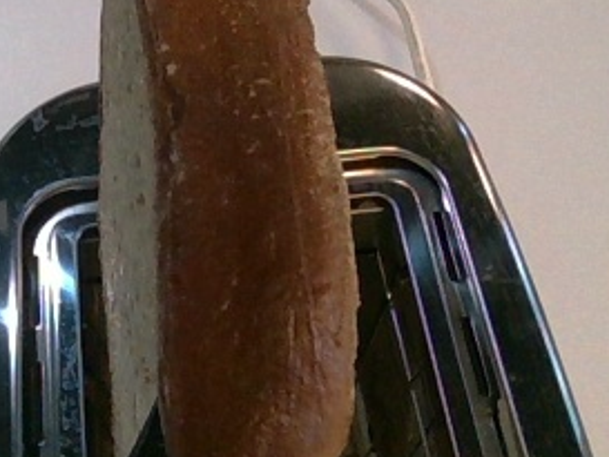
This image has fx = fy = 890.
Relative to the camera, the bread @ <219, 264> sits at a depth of 8 centimetres.
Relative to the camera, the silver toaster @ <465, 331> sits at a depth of 24 centimetres.
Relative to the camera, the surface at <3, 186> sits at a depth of 25 centimetres.
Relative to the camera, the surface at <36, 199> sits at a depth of 24 centimetres.
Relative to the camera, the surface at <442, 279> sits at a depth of 24 centimetres.
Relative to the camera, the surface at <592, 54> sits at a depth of 54 centimetres.
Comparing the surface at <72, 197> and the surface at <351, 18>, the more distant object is the surface at <351, 18>.
